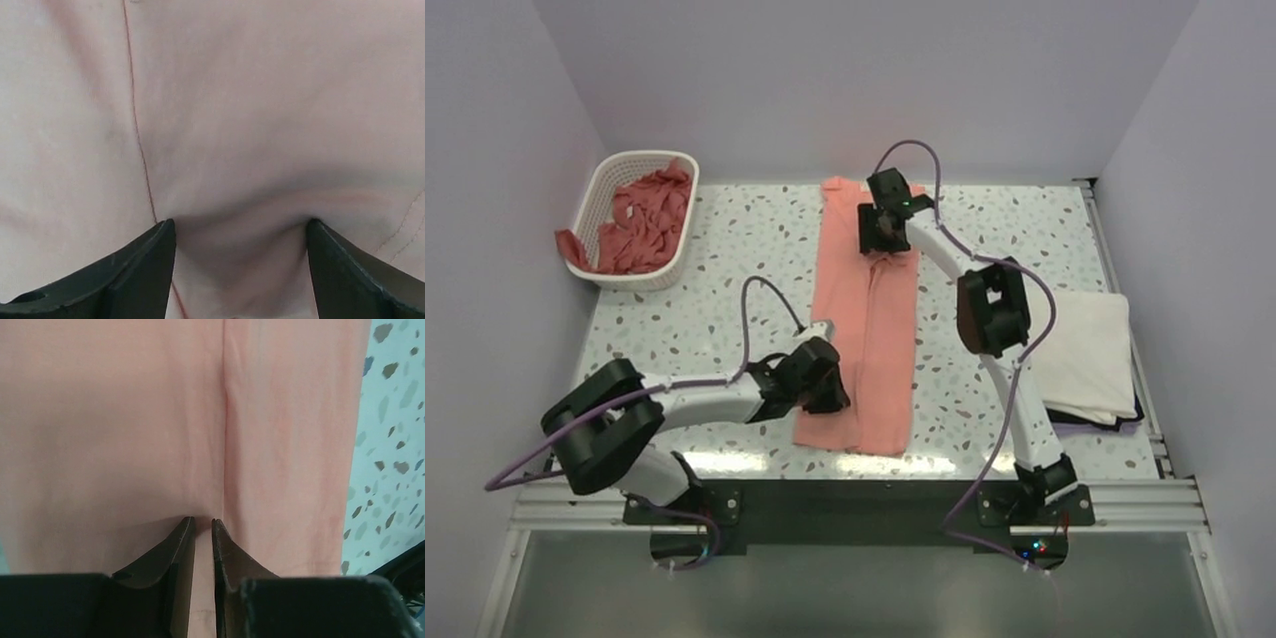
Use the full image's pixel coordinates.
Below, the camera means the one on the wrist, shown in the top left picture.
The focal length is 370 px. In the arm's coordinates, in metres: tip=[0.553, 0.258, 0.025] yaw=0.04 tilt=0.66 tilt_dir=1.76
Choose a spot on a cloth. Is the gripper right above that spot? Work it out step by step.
Cloth: pixel (246, 140)
Spot straight below the gripper: (240, 227)
Error right in the picture ≈ 0.002 m
Error up in the picture ≈ 0.036 m
Picture right, in the arm's axes = (cos(yaw), sin(yaw)) = (cos(0.04), sin(0.04)) = (0.999, 0.040)
Picture up, in the arm's axes = (-sin(yaw), cos(yaw)) = (-0.040, 0.999)
Move = error right * picture right + error up * picture up = 0.002 * (0.999, 0.040) + 0.036 * (-0.040, 0.999) = (0.001, 0.036) m
Goal = tip + move = (0.553, 0.258) + (0.001, 0.036) = (0.554, 0.294) m
Length of the move = sqrt(0.001^2 + 0.036^2) = 0.036 m
Lined up (within 0.02 m)? 0.036 >= 0.02, so no
